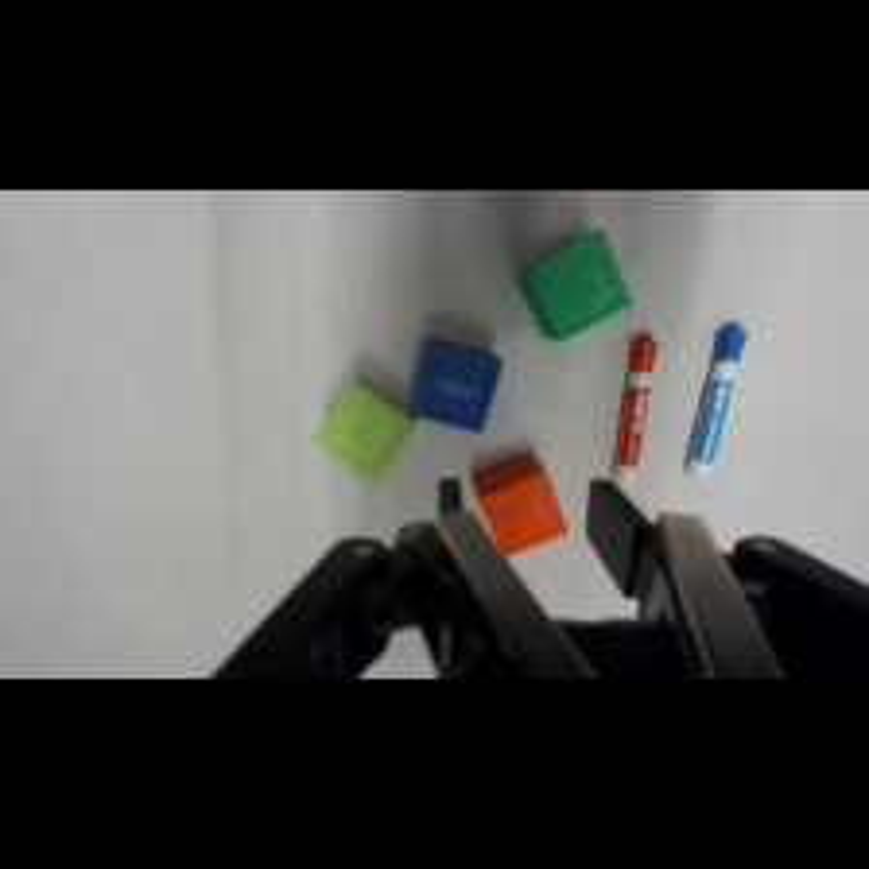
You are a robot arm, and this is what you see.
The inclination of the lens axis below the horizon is 76 degrees.
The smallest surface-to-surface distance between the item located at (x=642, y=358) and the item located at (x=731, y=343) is 0.045 m.
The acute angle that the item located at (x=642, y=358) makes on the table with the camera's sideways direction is 87 degrees.
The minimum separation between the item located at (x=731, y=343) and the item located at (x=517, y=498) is 0.122 m.
